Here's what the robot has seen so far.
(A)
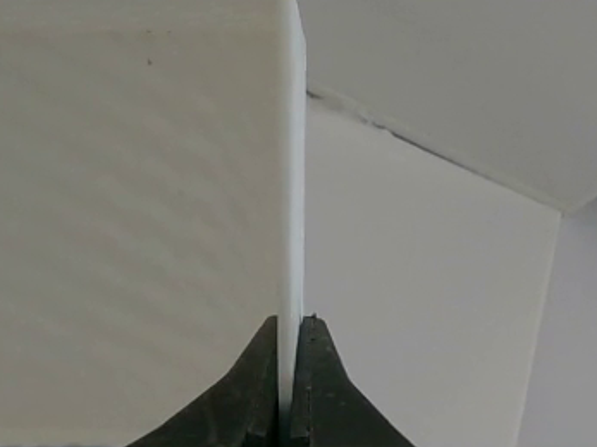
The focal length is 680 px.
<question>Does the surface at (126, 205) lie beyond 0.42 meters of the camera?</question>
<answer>Nope.</answer>
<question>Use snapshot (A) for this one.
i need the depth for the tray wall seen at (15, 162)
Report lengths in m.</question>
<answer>0.20 meters.</answer>
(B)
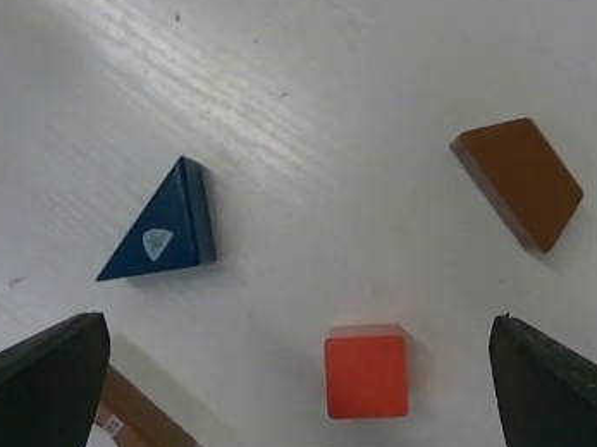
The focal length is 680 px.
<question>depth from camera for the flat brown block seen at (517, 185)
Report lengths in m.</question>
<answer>0.24 meters.</answer>
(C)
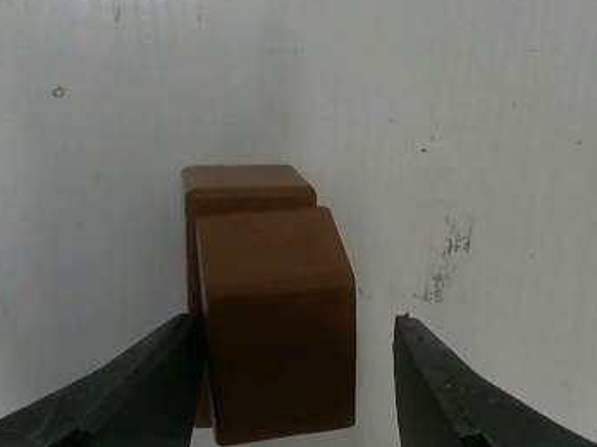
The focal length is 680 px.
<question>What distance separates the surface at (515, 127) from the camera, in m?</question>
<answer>0.19 meters.</answer>
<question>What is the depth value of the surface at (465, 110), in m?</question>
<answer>0.19 meters.</answer>
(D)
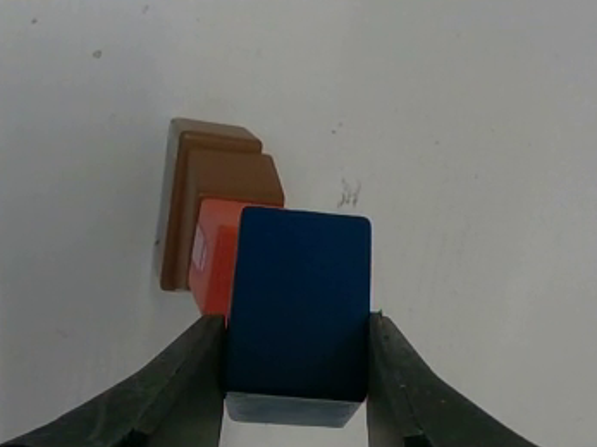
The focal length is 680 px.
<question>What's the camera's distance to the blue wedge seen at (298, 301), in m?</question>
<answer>0.14 meters.</answer>
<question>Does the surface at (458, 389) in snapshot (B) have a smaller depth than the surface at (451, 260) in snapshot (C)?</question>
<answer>Nope.</answer>
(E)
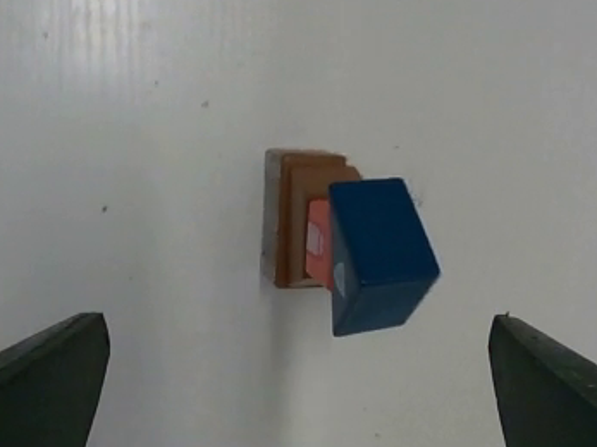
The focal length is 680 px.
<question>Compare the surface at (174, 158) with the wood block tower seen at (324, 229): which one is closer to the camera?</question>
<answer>The wood block tower seen at (324, 229).</answer>
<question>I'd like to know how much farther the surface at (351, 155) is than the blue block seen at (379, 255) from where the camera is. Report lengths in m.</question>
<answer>0.10 meters.</answer>
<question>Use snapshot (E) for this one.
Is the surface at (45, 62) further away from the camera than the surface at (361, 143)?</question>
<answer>Nope.</answer>
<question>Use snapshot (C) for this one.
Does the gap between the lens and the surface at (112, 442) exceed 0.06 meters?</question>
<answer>Yep.</answer>
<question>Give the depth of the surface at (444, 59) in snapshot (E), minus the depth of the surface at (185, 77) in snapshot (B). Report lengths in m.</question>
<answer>0.05 meters.</answer>
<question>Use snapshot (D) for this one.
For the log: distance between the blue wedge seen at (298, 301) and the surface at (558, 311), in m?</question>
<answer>0.25 meters.</answer>
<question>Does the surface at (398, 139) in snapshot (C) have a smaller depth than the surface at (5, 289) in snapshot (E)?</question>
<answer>Yep.</answer>
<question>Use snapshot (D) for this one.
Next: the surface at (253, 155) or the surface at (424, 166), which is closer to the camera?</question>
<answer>The surface at (253, 155).</answer>
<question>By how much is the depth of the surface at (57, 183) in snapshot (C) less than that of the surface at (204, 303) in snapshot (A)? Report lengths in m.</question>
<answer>0.03 meters.</answer>
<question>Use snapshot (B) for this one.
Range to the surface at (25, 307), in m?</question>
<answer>0.28 meters.</answer>
